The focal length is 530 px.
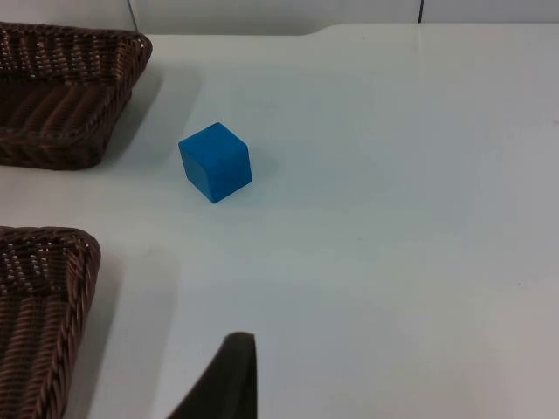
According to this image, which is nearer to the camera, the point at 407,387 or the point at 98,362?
the point at 407,387

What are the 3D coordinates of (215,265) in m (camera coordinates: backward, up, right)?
(-0.478, -0.037, -0.057)

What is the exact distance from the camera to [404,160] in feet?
1.81

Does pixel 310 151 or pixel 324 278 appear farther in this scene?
pixel 310 151

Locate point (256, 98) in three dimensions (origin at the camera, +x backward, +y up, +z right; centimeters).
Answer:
(-63.4, 15.1, -2.6)

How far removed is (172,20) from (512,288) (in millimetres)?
573

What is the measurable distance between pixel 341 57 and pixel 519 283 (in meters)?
0.37

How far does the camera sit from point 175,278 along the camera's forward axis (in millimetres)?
471

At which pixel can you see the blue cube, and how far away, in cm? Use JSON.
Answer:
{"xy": [215, 162], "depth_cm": 49.6}

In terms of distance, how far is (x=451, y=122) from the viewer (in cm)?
58.5

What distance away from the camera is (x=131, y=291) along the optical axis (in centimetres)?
46.5

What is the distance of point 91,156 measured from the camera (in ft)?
1.80

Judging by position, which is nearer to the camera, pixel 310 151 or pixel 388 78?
pixel 310 151

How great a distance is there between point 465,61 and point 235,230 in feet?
1.22

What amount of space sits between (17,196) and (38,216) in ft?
0.14

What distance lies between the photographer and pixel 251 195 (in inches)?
20.93

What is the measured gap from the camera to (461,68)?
648 mm

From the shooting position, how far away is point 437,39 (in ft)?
2.27
